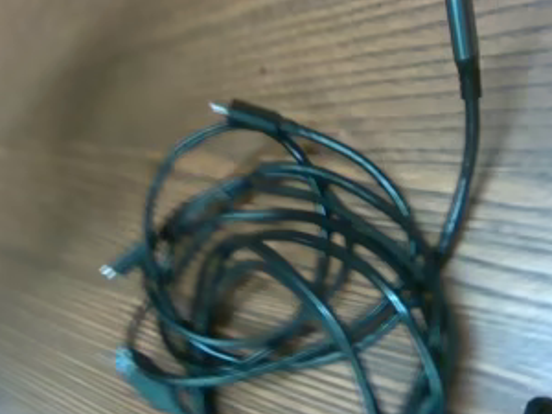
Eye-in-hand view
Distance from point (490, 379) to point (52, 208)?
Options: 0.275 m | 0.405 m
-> 0.275 m
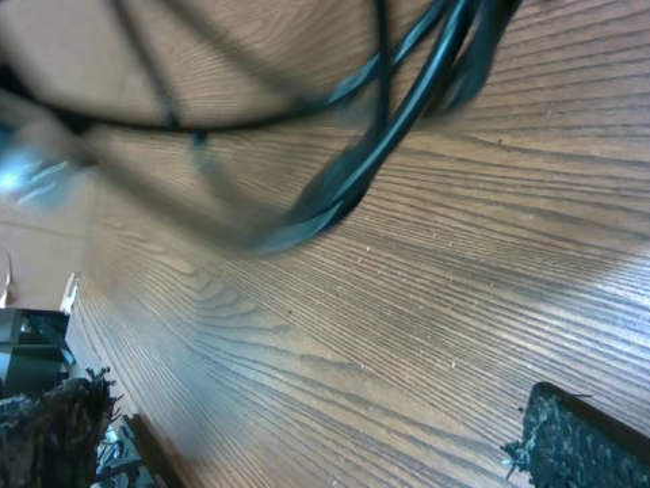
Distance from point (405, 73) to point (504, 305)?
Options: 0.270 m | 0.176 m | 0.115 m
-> 0.176 m
